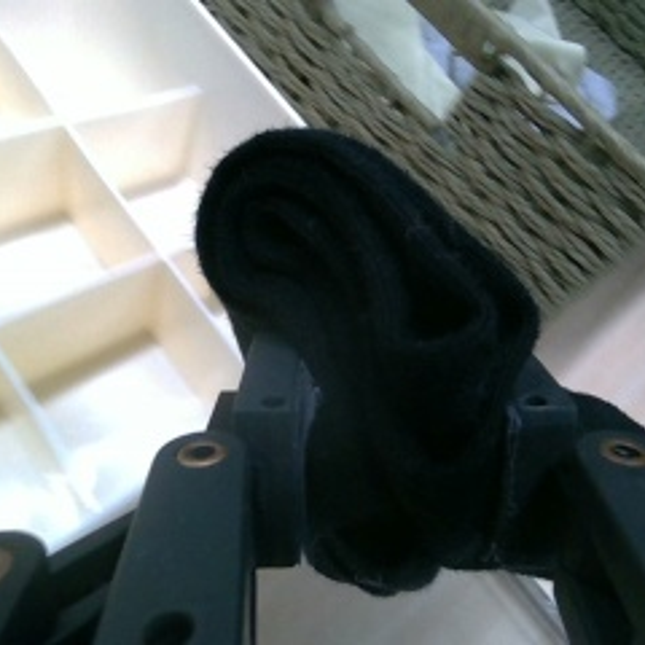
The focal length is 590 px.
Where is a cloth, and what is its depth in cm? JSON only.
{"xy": [348, 270], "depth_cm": 7.7}
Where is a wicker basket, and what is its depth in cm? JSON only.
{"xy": [560, 186], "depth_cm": 21.2}
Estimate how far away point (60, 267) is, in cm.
22.5
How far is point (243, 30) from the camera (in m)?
0.302
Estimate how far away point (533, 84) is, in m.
0.205
